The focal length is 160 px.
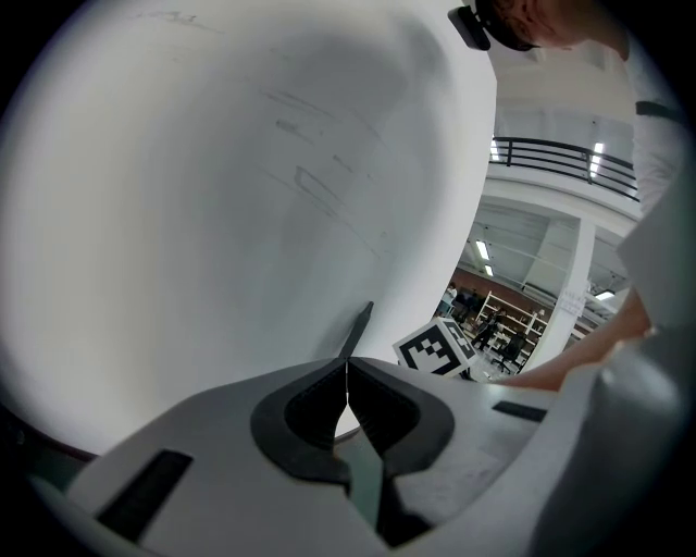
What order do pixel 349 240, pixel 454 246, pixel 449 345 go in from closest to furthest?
pixel 449 345, pixel 349 240, pixel 454 246

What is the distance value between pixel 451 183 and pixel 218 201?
18.06 inches

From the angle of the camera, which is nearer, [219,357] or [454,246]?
[219,357]

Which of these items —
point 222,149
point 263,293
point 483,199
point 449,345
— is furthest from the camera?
point 483,199

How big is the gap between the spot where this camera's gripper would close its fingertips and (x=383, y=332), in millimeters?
292

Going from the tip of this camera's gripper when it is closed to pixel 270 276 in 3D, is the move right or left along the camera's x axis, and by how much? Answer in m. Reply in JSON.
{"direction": "left", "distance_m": 0.099}

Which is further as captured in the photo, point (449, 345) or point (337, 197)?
point (337, 197)

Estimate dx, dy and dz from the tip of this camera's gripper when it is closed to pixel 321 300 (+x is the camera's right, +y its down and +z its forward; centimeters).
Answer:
(-4.6, -1.9, 13.2)

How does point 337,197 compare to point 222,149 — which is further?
point 337,197

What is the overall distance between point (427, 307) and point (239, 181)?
541 mm

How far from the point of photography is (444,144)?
0.882ft

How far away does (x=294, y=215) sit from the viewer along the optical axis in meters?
0.177

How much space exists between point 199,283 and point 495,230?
14.755 ft

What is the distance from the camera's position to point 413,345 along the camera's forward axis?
186 millimetres

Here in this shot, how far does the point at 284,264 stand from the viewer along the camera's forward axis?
19.1 centimetres

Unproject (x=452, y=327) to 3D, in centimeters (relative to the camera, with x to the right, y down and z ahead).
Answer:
(13.4, 6.4, 18.3)

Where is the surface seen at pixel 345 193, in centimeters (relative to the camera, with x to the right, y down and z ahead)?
(-0.2, -11.0, 20.0)

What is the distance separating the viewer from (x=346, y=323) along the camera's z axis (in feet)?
0.955

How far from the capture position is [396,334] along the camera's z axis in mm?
426

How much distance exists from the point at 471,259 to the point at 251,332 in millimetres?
6482

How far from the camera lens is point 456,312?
19.570 feet

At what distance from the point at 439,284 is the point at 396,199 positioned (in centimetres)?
34.4

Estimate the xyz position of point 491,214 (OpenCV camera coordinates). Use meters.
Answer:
(2.818, -1.230, 2.493)

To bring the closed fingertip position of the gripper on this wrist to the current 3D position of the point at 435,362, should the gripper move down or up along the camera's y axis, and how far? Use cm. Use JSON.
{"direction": "down", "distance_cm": 4.3}

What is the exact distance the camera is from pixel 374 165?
0.207 metres

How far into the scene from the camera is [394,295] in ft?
1.131

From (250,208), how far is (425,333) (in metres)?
0.243
